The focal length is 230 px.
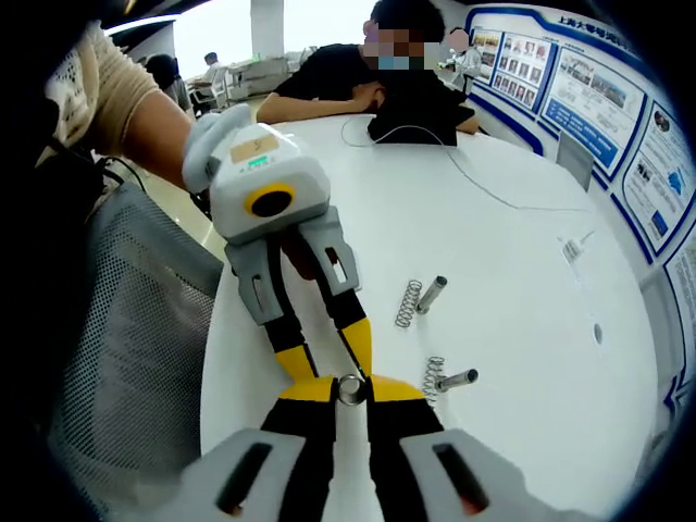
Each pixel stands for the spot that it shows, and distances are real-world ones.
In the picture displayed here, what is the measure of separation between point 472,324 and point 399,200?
0.208m

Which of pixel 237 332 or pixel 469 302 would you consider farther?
pixel 469 302

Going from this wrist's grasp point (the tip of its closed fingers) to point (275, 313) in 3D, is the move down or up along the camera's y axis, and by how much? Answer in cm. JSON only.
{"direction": "up", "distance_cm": 3.1}

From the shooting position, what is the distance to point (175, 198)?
148.9cm

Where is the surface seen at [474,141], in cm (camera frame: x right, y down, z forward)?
(36.0, -37.2, 53.3)

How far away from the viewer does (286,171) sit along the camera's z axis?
0.100 meters

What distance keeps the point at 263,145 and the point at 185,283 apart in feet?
0.684

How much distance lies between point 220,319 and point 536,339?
0.383 m

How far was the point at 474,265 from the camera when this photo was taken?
0.274 metres

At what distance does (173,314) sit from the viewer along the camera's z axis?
19.4 cm

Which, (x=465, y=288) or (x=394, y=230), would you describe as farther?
(x=394, y=230)

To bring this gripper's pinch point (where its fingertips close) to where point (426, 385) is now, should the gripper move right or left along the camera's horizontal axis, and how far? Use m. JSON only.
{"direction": "right", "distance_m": 0.067}

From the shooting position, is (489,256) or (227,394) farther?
(489,256)

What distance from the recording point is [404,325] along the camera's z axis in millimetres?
224

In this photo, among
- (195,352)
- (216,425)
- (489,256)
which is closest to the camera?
(216,425)

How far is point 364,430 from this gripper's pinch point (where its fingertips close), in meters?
0.091

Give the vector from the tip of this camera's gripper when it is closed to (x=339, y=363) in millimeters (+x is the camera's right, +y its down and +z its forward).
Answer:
(-16, 27, 75)

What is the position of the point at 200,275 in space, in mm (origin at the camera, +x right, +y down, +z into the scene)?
(-181, 9, 231)

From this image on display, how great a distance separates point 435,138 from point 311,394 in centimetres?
57.4

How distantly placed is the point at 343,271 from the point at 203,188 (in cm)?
11.2

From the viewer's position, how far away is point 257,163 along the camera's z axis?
95 millimetres

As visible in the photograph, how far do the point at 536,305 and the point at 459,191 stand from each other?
0.235 m

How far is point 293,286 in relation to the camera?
24.3cm

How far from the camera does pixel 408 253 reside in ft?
0.909

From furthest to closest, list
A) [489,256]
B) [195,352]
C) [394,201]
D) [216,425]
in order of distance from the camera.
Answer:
[394,201] → [489,256] → [195,352] → [216,425]

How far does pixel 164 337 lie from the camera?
17.3 cm

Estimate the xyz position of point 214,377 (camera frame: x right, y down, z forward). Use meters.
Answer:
(-0.137, 0.109, 0.180)
